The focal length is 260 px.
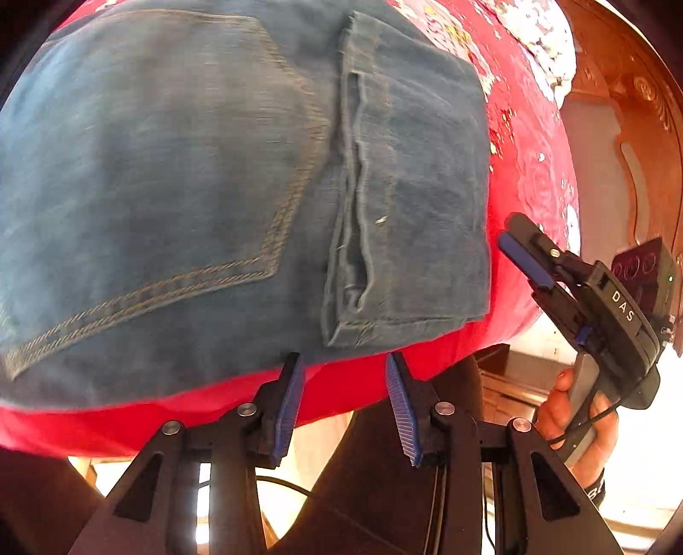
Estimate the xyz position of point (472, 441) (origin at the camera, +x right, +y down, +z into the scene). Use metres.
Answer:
(0.034, 0.042, 0.055)

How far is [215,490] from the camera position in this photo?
0.040 metres

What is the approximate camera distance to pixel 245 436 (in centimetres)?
6.2

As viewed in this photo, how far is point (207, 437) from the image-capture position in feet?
0.200

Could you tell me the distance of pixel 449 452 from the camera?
0.055m

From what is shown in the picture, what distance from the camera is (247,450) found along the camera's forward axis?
2.25 inches

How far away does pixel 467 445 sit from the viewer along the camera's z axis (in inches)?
2.12

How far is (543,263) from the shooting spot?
0.258 feet

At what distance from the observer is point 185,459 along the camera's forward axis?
0.169ft

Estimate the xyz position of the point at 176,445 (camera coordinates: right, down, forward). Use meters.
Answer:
(-0.047, 0.045, 0.053)

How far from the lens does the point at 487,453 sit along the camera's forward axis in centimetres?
5.8
